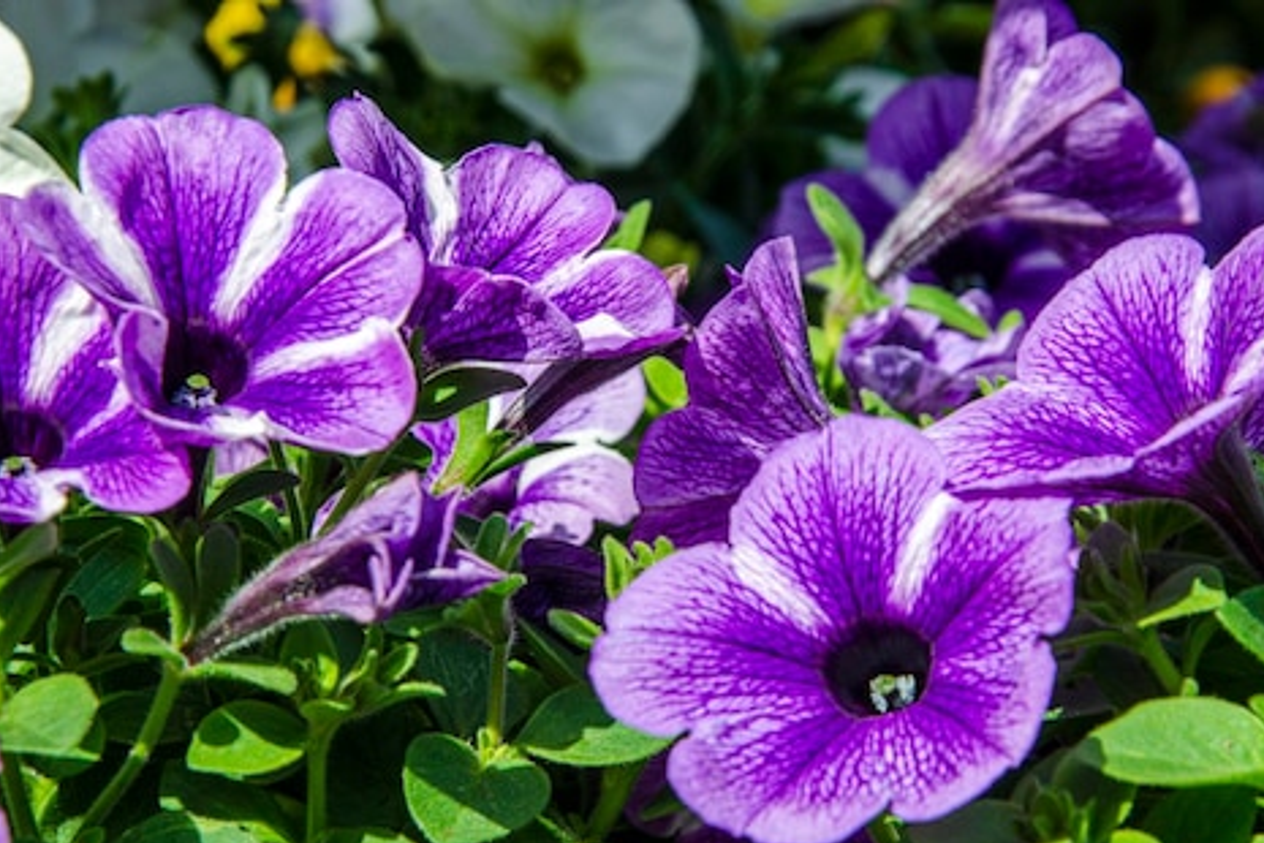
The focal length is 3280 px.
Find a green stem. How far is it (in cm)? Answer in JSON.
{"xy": [313, 811], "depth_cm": 42.7}
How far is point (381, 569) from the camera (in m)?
0.396
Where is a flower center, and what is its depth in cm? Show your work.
Position in the image: (879, 670)
Endpoints: (830, 689), (928, 651)
Apparent size = √((928 - 830)² + (689 - 651)²) = 105 px
Physical size ≈ 1.3 cm
Distance from the camera = focal length · physical size / apparent size = 3280 · 1.3 / 105 = 40.6 cm
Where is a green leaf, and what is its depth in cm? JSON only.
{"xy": [1194, 749], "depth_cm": 39.9}
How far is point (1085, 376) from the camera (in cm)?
43.1
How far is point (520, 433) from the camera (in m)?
0.466
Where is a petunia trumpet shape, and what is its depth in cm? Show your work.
Position in the image: (844, 640)
Endpoints: (637, 727), (1066, 537)
Apparent size = √((1066 - 637)² + (727 - 537)²) = 469 px
Physical size ≈ 5.8 cm
Distance from the camera = focal length · physical size / apparent size = 3280 · 5.8 / 469 = 40.6 cm
